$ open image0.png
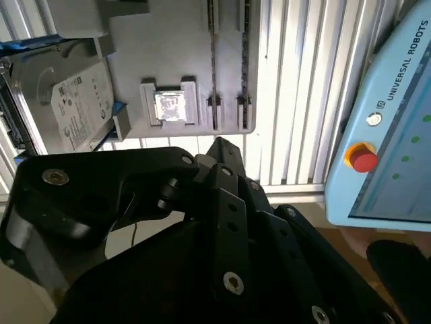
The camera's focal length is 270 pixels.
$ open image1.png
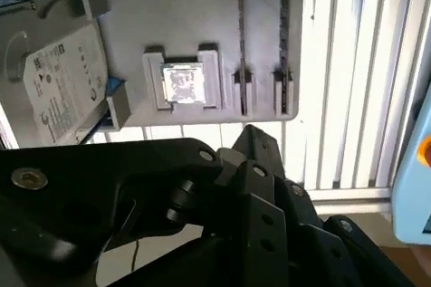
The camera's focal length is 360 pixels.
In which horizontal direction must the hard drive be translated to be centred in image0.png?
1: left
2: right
2: right

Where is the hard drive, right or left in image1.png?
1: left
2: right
1: left

